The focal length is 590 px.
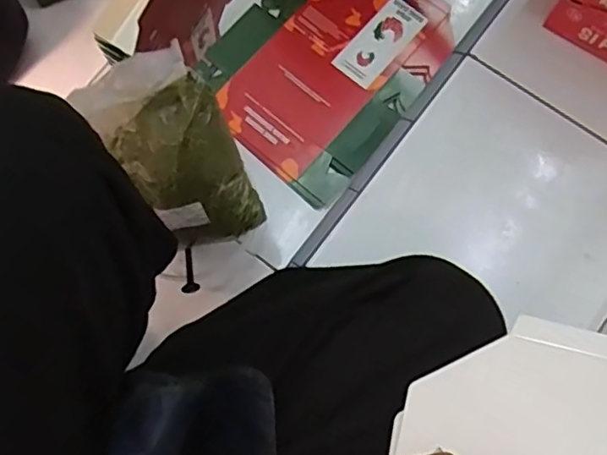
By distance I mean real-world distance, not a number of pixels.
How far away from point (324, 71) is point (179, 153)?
1.004ft

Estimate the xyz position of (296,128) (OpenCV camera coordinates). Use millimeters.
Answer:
(-10, -138, 834)

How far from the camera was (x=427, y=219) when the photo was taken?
0.61 metres

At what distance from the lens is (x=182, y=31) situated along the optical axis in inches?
37.44

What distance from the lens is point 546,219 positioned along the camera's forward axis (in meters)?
0.62

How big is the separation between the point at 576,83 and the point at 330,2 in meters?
0.38

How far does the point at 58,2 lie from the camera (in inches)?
44.72

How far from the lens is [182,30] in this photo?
0.95m

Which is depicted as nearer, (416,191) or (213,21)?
(416,191)

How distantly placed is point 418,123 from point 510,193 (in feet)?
0.40

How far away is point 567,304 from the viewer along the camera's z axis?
594 mm

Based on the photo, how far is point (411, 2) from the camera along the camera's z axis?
879 millimetres

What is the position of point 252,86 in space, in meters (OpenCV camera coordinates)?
(-0.073, -0.201, 0.849)

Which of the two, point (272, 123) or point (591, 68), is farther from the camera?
point (272, 123)

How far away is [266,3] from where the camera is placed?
884 mm

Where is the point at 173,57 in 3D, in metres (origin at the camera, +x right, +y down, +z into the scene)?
(-0.130, -0.170, 0.596)

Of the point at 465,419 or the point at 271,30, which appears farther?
the point at 271,30

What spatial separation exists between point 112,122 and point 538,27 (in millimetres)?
490

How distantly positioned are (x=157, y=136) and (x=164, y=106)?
0.03 m

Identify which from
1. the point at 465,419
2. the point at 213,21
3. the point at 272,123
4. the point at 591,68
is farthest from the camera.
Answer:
the point at 213,21

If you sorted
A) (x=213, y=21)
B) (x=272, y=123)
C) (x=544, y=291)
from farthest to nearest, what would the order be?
(x=213, y=21) → (x=272, y=123) → (x=544, y=291)

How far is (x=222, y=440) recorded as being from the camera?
0.40m

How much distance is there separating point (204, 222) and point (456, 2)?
58.1 centimetres
